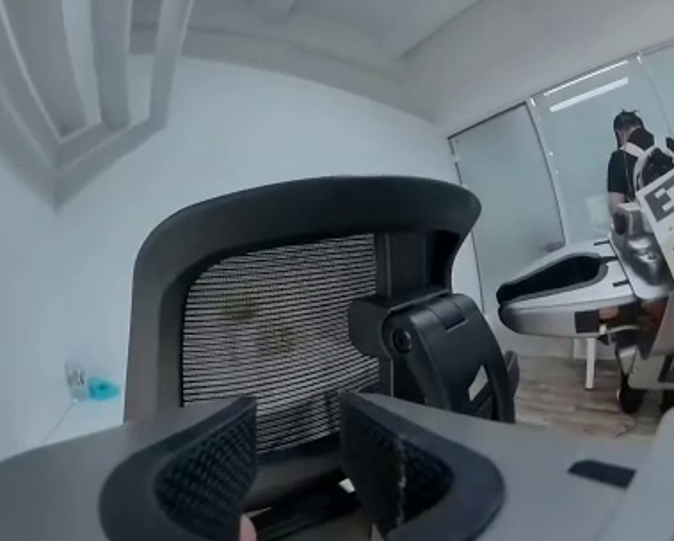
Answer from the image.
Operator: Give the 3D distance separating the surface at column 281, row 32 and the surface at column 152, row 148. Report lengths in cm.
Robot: 137
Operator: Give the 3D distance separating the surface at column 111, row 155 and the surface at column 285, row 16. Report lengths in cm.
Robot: 169
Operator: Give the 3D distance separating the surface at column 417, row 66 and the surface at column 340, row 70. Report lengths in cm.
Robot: 115
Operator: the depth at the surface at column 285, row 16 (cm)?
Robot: 152
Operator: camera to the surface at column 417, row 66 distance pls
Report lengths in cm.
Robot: 243
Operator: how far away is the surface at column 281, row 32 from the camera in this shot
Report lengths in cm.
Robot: 152
